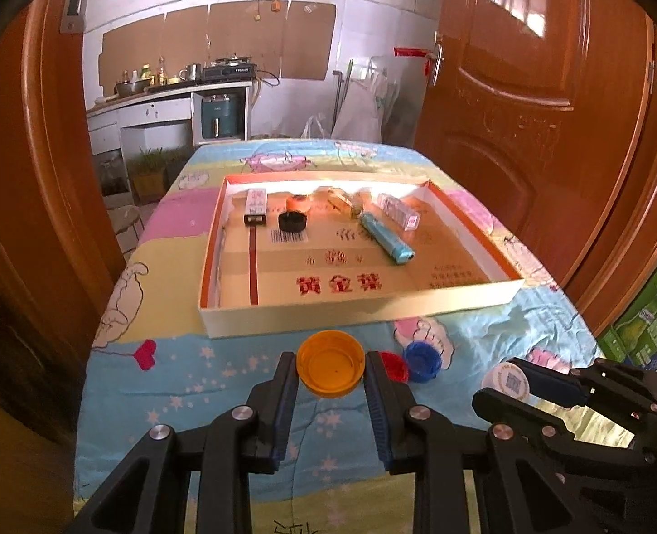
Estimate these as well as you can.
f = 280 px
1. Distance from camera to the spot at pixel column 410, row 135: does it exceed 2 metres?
no
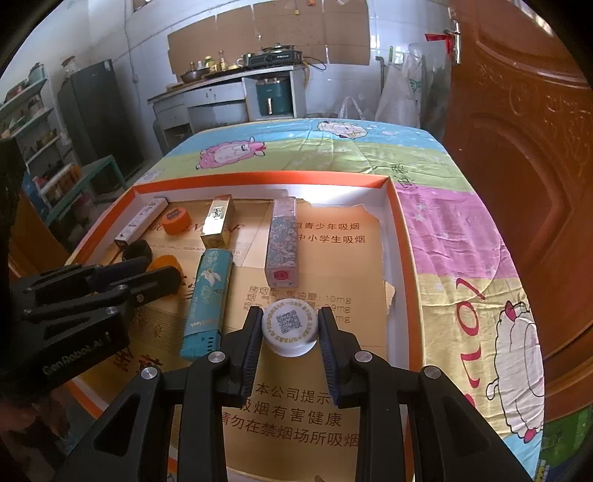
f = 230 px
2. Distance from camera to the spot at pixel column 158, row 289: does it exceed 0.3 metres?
no
